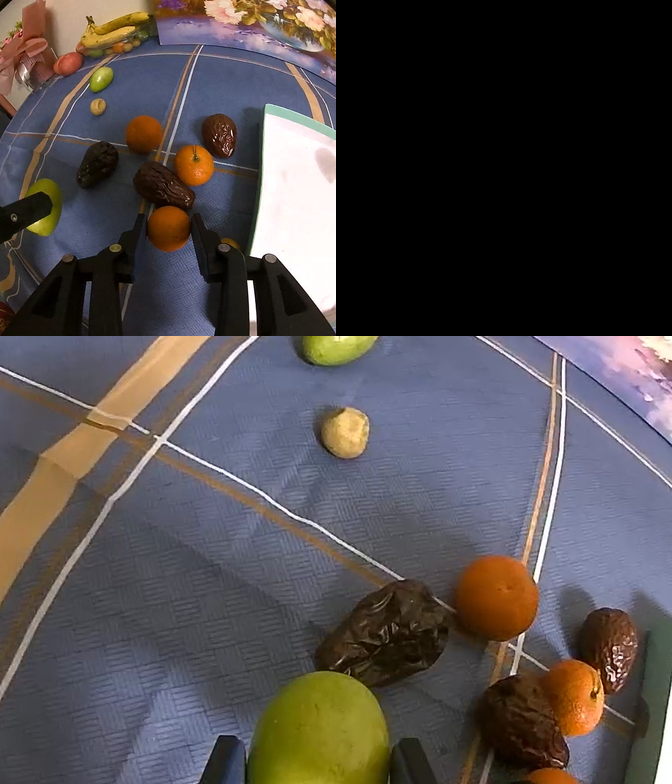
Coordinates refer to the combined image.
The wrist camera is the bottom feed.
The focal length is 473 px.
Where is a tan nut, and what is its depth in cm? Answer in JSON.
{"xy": [345, 433], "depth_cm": 20.9}
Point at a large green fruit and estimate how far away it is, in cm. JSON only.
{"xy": [318, 759], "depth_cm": 11.2}
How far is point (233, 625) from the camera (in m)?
0.184
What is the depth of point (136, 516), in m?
0.189
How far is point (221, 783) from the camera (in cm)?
10.0
